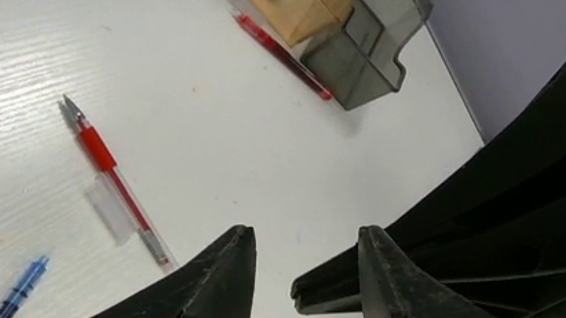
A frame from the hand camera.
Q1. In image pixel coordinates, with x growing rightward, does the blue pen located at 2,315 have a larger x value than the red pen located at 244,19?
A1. No

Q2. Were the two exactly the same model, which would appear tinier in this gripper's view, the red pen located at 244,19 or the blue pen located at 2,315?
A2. The red pen

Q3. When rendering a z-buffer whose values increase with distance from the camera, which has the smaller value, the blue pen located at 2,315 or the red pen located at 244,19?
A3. The blue pen

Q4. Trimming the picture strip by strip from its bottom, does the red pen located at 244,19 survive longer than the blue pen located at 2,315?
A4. Yes

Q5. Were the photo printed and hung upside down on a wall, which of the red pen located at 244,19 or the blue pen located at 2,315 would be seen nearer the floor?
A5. The red pen

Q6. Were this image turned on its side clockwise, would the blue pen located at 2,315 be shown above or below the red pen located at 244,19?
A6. Above

